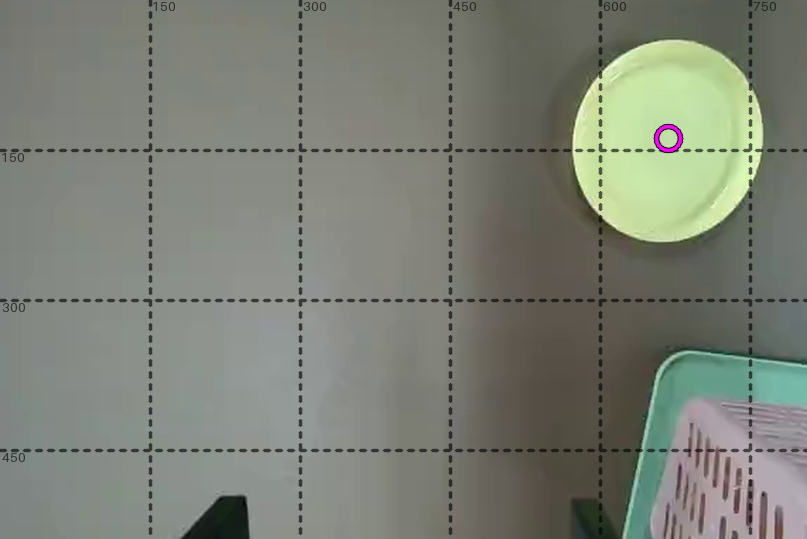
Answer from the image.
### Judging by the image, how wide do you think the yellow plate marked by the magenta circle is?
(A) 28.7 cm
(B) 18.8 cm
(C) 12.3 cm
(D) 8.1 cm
B

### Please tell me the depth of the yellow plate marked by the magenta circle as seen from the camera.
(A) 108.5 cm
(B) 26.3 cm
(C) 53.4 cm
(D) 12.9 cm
C

